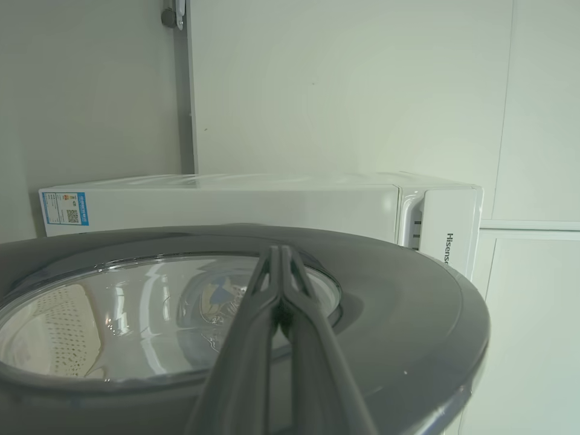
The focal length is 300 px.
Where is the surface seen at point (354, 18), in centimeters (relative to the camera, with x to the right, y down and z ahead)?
(20.3, -62.5, 90.8)

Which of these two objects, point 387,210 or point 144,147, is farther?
point 144,147

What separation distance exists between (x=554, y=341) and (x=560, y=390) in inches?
8.35

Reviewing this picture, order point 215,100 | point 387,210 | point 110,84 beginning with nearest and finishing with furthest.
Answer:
point 387,210, point 110,84, point 215,100

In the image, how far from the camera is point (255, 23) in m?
0.951

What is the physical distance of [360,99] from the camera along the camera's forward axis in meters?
0.956

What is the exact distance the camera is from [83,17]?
0.651m

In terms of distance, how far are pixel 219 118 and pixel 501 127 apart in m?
0.914

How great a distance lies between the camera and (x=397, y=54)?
2.992 feet

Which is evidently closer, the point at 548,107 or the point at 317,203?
the point at 317,203

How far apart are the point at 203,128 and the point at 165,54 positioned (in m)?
0.294

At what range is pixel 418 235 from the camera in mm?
461

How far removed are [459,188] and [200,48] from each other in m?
0.956

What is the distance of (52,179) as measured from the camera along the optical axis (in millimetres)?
600

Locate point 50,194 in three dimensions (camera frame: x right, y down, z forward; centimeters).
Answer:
(-45.9, -4.3, 53.6)

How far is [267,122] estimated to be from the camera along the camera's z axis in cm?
101.2

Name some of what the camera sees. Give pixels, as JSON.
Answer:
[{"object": "door", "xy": [405, 315]}]

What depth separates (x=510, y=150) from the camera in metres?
0.925
